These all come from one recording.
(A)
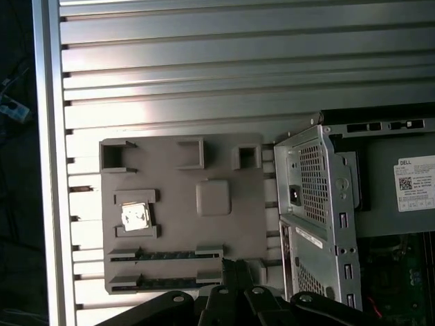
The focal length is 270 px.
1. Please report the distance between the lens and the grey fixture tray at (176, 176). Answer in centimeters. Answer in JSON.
{"estimate_cm": 36.8}
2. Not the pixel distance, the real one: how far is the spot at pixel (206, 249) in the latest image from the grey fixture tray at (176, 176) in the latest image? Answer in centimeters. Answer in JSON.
{"estimate_cm": 10.2}
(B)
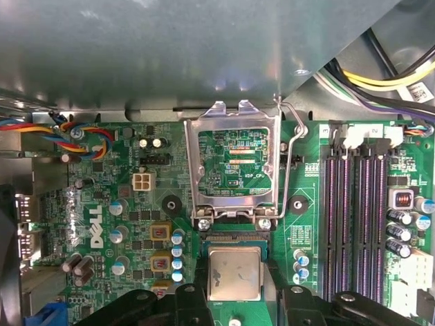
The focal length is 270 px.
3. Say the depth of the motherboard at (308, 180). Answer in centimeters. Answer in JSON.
{"estimate_cm": 16.1}
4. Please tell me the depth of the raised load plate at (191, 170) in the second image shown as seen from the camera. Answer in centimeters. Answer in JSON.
{"estimate_cm": 14.3}
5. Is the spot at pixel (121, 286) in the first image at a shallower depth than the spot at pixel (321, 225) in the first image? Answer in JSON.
{"estimate": false}
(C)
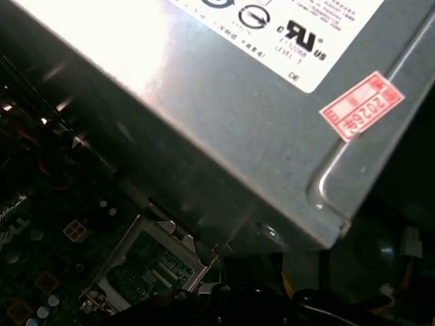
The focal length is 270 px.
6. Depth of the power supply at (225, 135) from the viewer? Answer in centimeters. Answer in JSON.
{"estimate_cm": 4.2}
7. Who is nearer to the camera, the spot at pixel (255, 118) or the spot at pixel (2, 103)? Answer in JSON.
{"estimate": "spot at pixel (255, 118)"}
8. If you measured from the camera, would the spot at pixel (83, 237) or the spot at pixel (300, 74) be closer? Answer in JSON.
{"estimate": "spot at pixel (300, 74)"}
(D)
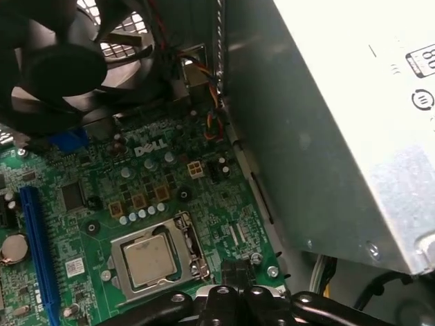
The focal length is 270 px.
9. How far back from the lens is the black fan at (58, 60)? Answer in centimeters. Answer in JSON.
{"estimate_cm": 12.0}
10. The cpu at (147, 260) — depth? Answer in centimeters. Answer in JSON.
{"estimate_cm": 19.5}
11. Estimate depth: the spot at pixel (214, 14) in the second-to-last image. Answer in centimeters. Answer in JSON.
{"estimate_cm": 4.9}
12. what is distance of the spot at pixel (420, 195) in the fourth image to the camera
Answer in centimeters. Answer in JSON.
{"estimate_cm": 7.0}
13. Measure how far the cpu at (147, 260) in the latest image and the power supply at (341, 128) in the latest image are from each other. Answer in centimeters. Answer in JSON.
{"estimate_cm": 16.7}
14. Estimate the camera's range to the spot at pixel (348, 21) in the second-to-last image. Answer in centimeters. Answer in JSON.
{"estimate_cm": 5.1}
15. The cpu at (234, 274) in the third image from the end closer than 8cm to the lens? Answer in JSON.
{"estimate": false}
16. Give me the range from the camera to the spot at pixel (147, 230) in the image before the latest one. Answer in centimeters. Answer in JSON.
{"estimate_cm": 17.2}
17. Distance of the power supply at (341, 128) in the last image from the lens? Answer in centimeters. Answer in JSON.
{"estimate_cm": 7.5}
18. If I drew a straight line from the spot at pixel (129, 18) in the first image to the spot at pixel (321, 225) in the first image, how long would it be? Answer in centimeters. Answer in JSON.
{"estimate_cm": 36.6}
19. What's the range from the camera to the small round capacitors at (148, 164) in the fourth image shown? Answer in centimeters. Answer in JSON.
{"estimate_cm": 21.2}
